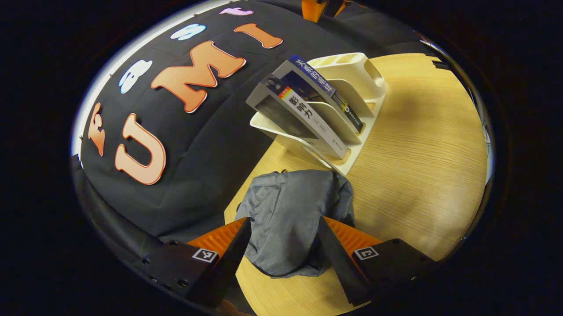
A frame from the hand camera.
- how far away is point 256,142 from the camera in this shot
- 65.6 cm or so.
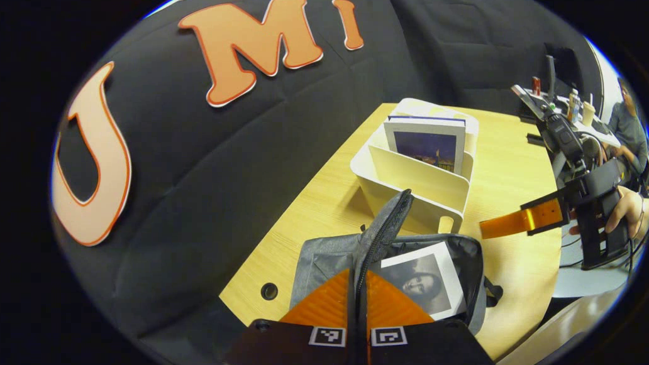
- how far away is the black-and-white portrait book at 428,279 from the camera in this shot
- 27.5 cm or so.
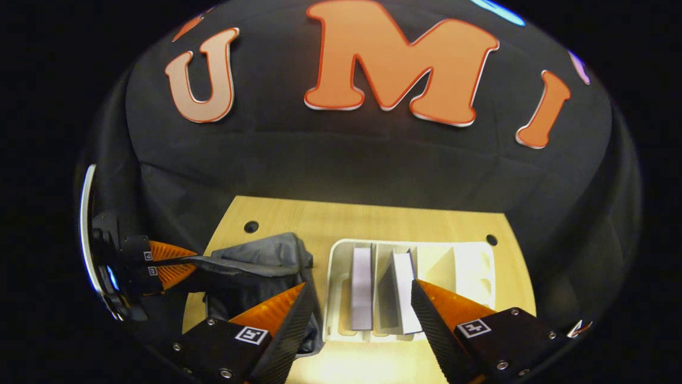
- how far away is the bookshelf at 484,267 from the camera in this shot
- 28.8 cm or so.
